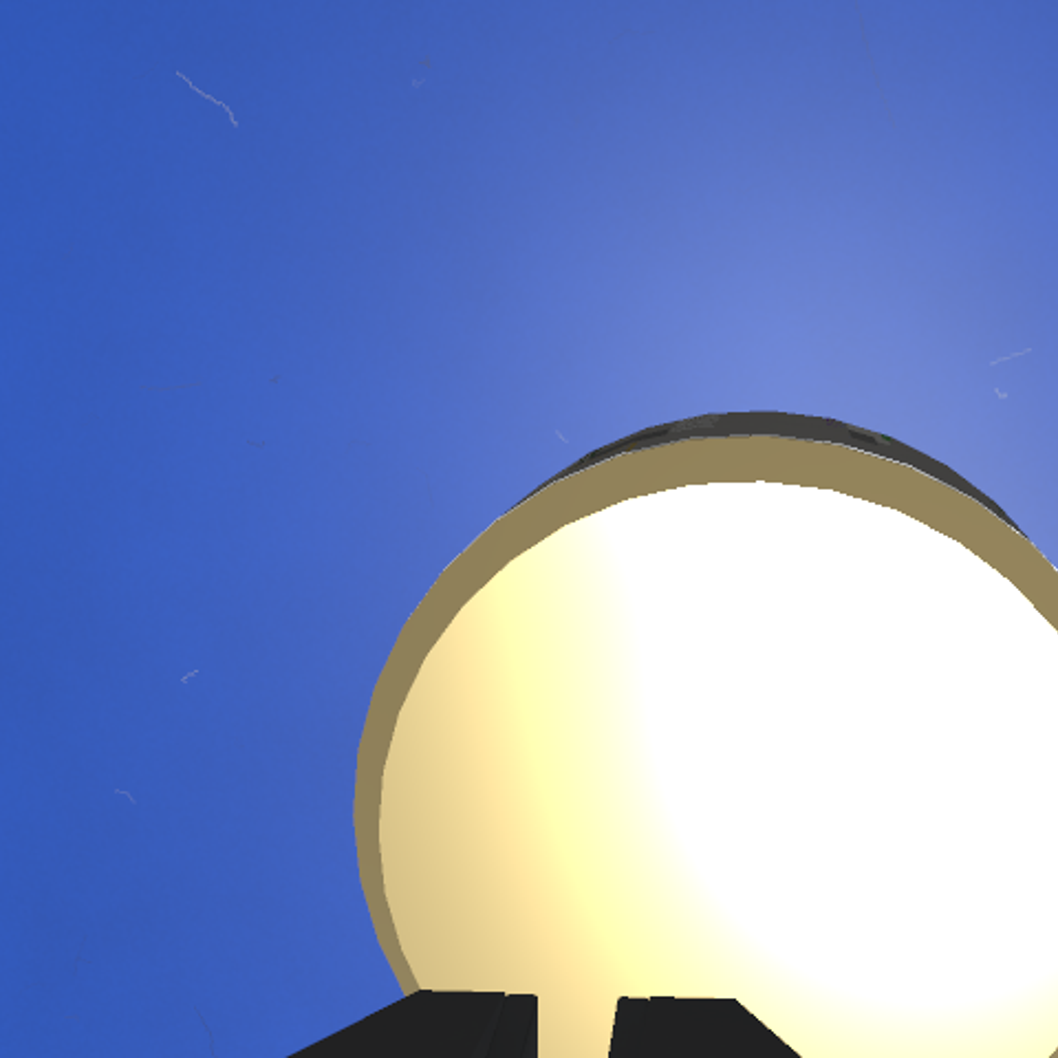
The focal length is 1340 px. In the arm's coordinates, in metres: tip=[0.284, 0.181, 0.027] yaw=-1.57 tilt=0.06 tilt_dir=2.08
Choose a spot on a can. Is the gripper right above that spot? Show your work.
Can: at (761, 754)
Spot straight below the gripper: (636, 827)
Error right in the picture ~ 0.013 m
Error up in the picture ~ 0.008 m
Picture right, in the arm's axes = (cos(yaw), sin(yaw)) = (cos(-1.57), sin(-1.57)) = (0.001, -1.000)
Picture up, in the arm's axes = (-sin(yaw), cos(yaw)) = (1.000, 0.001)
Move = error right * picture right + error up * picture up = 0.013 * (0.001, -1.000) + 0.008 * (1.000, 0.001) = (0.008, -0.013) m
New position = tip + move = (0.284, 0.181) + (0.008, -0.013) = (0.292, 0.168) m
Length of the move = sqrt(0.008**2 + (-0.013)**2) = 0.015 m
Lined up (within 0.02 m)? 0.015 < 0.02, so yes
